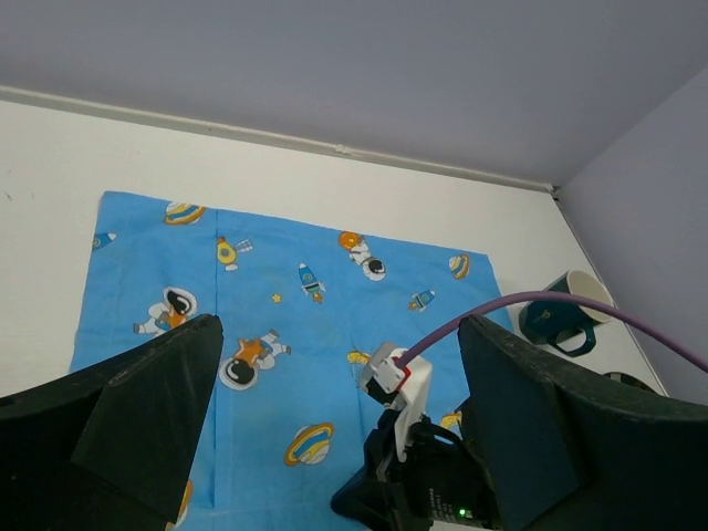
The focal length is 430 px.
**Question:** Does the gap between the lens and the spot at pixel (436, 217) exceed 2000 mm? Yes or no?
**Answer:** No.

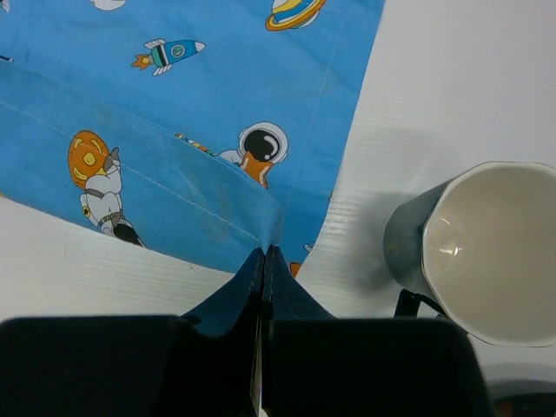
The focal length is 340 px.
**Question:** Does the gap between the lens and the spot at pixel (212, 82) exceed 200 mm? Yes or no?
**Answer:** Yes.

